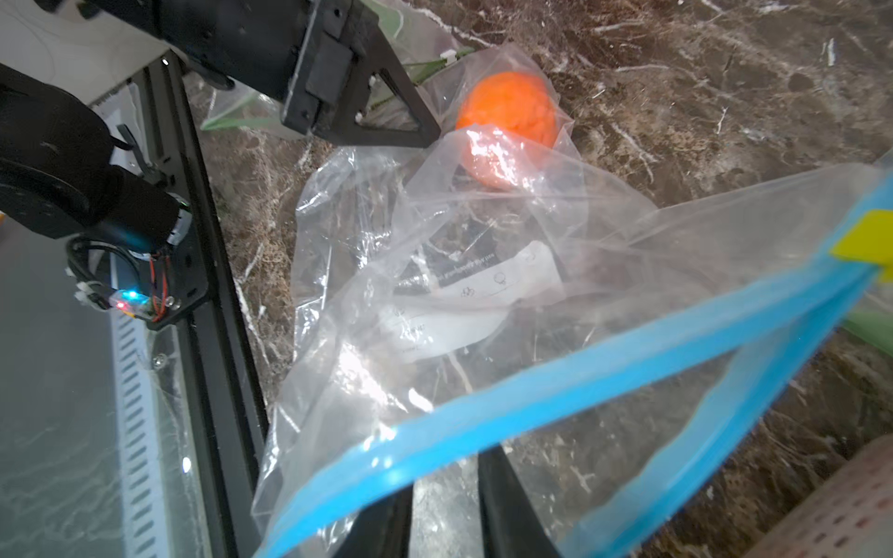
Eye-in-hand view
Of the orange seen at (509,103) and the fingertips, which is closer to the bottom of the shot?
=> the fingertips
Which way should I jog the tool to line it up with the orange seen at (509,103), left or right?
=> right
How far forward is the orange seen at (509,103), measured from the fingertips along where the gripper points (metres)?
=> 0.182
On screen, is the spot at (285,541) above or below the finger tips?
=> below
